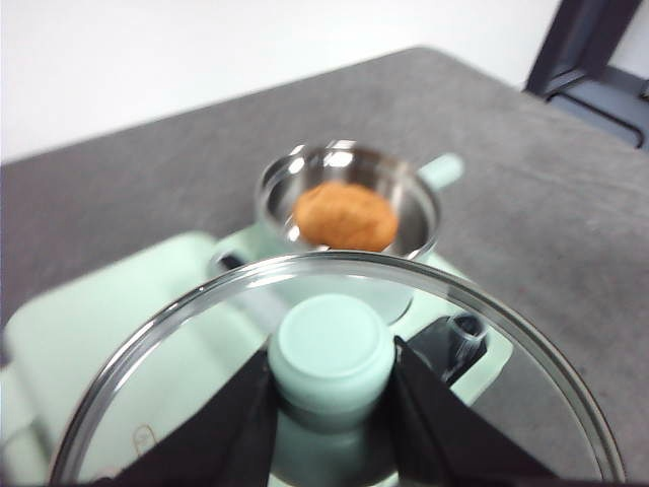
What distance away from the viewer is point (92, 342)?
0.322 metres

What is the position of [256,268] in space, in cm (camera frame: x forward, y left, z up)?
(17.9, 3.0, -0.9)

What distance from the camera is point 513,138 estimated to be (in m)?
0.783

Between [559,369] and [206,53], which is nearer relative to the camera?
[559,369]

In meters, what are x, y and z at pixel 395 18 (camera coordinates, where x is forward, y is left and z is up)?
(0.920, -0.127, 0.448)

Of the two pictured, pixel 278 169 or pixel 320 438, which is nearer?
pixel 320 438

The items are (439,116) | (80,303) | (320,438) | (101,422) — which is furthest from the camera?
(439,116)

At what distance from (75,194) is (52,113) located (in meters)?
0.122

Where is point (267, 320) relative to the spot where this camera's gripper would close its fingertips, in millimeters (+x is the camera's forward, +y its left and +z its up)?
(51, 26, 1)

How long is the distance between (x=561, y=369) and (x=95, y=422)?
143 millimetres

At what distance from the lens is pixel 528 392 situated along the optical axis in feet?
1.435

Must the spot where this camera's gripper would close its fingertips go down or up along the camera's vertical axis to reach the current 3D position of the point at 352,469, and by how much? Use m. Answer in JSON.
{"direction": "down", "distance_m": 0.022}

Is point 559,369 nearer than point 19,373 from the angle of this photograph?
Yes

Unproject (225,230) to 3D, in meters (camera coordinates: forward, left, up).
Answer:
(0.541, 0.125, 0.016)

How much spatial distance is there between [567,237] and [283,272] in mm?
542

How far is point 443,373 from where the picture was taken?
0.372 meters

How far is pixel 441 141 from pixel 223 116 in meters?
0.349

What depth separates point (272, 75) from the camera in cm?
79.3

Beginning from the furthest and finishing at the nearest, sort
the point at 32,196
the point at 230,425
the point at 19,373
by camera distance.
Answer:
the point at 32,196 > the point at 19,373 > the point at 230,425

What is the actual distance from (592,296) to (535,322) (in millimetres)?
93

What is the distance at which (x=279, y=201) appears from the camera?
1.311 feet

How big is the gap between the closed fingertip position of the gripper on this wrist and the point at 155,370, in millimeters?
72

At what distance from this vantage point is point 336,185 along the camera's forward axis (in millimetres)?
406

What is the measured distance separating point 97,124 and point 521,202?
599 millimetres

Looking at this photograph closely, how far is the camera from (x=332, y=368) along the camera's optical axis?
98 mm

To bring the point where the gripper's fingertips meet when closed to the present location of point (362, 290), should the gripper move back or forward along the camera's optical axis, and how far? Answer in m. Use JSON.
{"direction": "forward", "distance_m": 0.066}

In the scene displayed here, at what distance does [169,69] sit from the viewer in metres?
0.658
